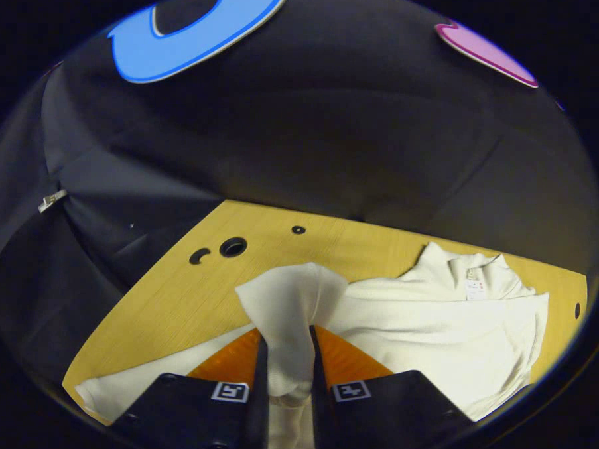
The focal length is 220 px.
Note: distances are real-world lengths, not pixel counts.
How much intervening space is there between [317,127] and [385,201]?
16.4 cm

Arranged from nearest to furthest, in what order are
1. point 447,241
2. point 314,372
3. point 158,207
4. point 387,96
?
point 314,372, point 387,96, point 447,241, point 158,207

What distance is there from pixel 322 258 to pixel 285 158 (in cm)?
18.7

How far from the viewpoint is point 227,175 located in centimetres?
36.3

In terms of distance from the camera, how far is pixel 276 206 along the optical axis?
44.9 centimetres

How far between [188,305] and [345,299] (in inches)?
9.64

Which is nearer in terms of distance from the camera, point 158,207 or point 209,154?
point 209,154

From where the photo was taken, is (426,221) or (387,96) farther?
(426,221)

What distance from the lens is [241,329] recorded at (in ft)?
0.762

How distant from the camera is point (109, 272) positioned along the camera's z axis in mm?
431

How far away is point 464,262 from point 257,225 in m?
0.406

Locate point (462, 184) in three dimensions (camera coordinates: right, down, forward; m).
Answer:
(0.216, -0.064, 0.216)

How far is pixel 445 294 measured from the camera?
23.9 cm

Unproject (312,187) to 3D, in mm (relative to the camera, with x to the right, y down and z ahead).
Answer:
(20, -67, 332)

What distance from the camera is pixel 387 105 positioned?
0.173 m

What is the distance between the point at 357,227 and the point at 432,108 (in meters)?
0.276

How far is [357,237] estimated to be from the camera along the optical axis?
371 millimetres

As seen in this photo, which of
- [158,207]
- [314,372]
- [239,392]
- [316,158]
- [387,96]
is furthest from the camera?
[158,207]

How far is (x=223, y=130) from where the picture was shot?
0.847 ft

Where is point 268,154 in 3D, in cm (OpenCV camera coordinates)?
(-4.2, -11.4, 28.6)

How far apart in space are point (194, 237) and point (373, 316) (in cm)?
38.7

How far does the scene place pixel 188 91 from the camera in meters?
0.199

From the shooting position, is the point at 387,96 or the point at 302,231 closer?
the point at 387,96
